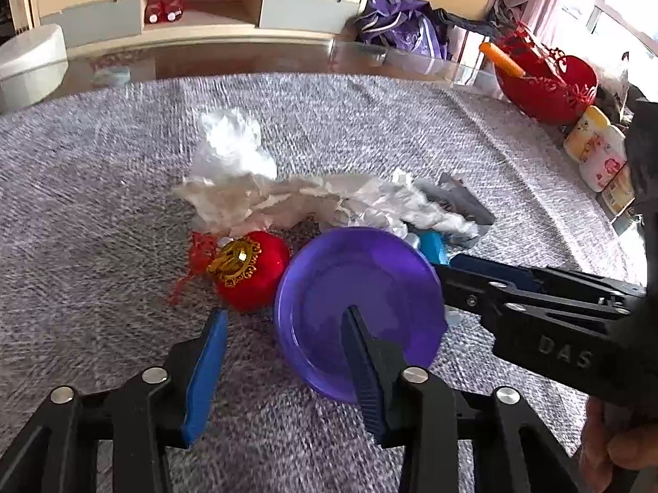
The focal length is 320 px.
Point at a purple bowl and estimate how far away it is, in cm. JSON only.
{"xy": [368, 268], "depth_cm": 14.0}
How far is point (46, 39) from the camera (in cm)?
69.1
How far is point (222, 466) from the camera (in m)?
0.10
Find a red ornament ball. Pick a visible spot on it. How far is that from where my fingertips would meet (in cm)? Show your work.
Where the fingertips would meet: pixel (286, 317), depth ~ 13.1 cm
Red ornament ball: pixel (249, 266), depth ~ 13.2 cm
Forward = object depth - fingertip depth = 13.2 - 13.1 = 0.1 cm
Right of the fingertips ~ -1.5 cm
Down from the fingertips ~ -2.1 cm
Distance = sqrt(forward**2 + right**2 + down**2) = sqrt(0.1**2 + (-1.5)**2 + (-2.1)**2) = 2.6 cm
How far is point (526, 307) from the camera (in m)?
0.09
